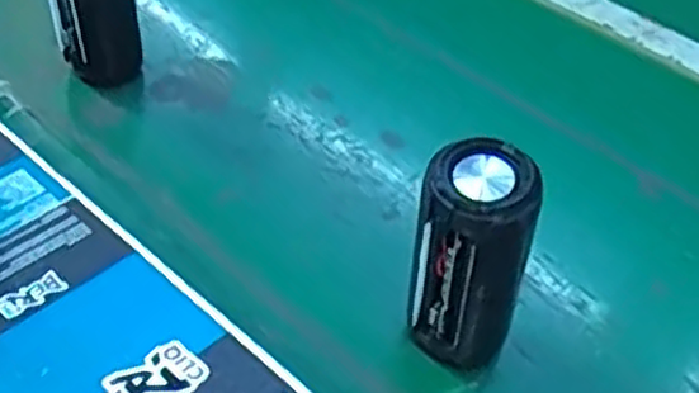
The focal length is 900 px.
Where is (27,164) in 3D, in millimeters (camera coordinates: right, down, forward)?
(-233, -23, 642)

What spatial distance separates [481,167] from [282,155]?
0.793 ft

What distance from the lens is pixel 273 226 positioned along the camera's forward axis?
0.64m

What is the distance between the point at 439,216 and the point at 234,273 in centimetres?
17.3

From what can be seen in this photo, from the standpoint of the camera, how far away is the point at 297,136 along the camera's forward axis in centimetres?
70.1

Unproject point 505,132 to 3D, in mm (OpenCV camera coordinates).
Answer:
(130, -54, 752)

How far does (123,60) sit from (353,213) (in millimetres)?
234

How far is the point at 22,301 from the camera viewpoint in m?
0.55

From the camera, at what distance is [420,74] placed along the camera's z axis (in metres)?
0.80

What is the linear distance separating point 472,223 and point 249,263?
0.633ft

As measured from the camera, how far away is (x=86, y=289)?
1.872ft

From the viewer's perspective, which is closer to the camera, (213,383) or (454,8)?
(213,383)

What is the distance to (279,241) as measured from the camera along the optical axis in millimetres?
626

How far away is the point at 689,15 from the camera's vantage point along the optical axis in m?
1.26

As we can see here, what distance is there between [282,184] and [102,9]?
0.19m

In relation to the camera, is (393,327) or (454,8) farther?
(454,8)

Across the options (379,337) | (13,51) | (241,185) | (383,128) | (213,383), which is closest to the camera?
(213,383)

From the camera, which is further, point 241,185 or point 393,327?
point 241,185

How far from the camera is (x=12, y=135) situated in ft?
2.18

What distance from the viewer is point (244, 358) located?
21.00 inches

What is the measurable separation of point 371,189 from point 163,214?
6.17 inches

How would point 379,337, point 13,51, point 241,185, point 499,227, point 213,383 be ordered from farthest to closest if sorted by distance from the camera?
point 13,51, point 241,185, point 379,337, point 213,383, point 499,227

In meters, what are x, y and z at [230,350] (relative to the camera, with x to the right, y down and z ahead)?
(-0.071, 0.092, 0.533)
